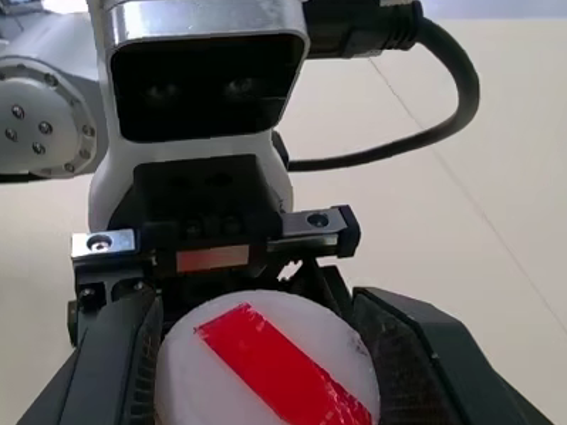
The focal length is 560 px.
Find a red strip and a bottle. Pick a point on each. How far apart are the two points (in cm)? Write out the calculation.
Red strip: pixel (282, 374), depth ≈ 8.8 cm
Bottle: pixel (269, 404), depth ≈ 8.6 cm
Gap across the image ≈ 0.5 cm
Depth gap = 8.8 - 8.6 = 0.2 cm
Straight-line distance = √(gap across the image² + depth gap²) = √(0.5² + 0.2²) = 0.5 cm
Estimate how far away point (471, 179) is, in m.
0.457
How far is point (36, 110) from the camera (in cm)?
22.1
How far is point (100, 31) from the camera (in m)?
0.112
